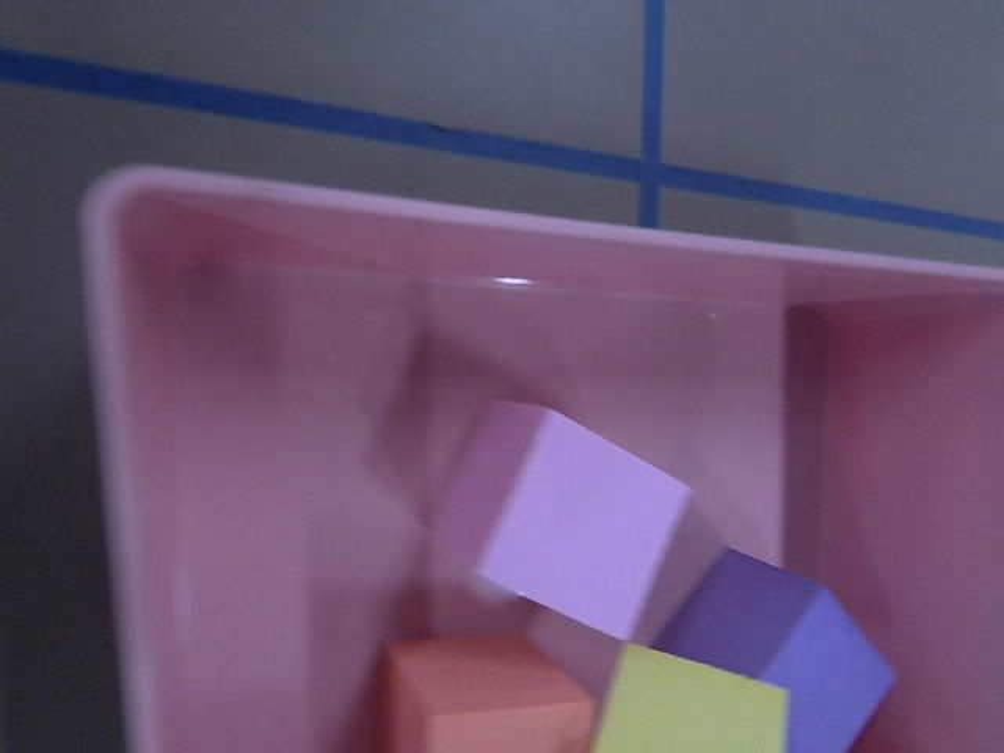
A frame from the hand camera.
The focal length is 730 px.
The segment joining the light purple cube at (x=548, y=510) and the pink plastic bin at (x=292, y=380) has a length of 4.3 in.
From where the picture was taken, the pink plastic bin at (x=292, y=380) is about 10.9 in away.
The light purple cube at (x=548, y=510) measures 2.3 in across.
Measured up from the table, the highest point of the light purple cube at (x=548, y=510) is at 2.5 in.
